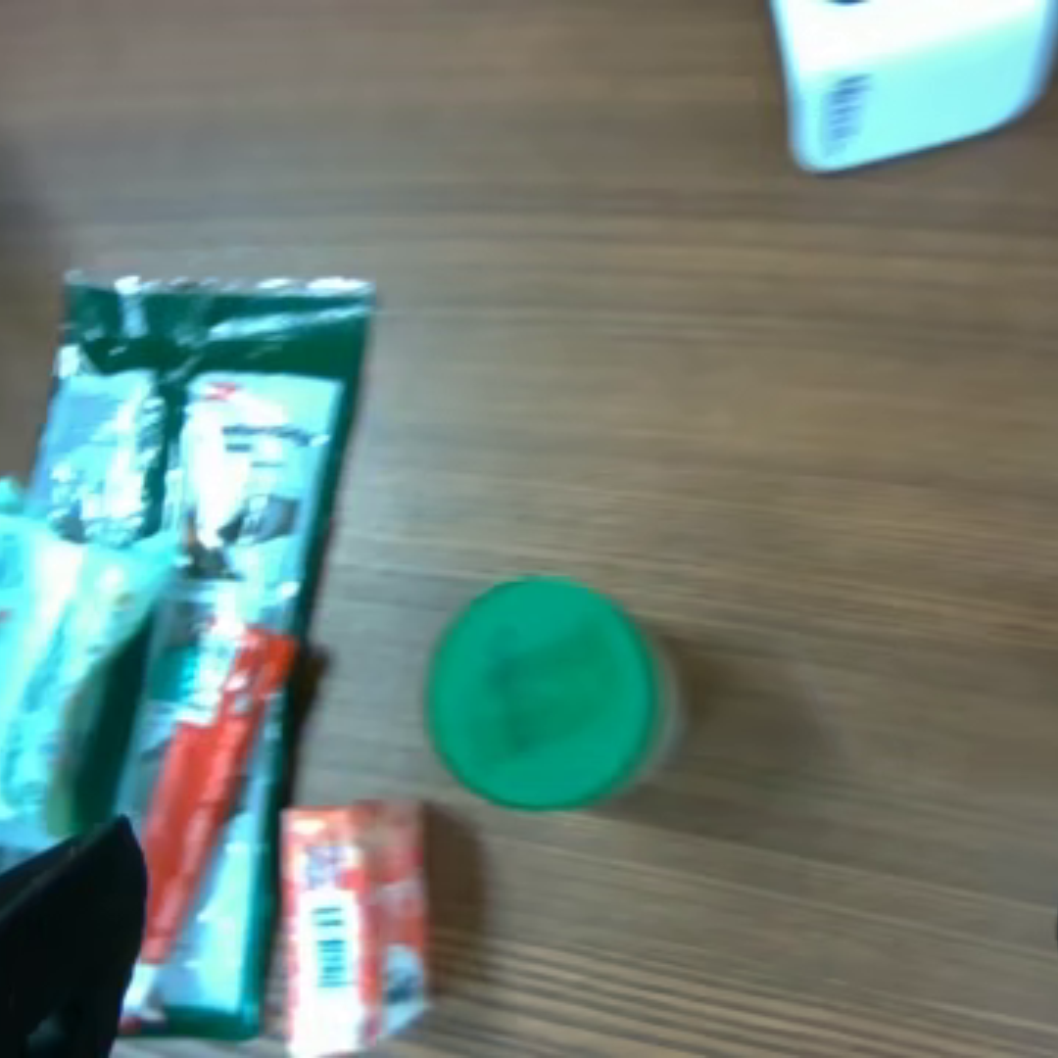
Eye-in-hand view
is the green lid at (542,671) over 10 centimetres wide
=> no
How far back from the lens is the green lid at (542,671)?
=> 26.4 centimetres
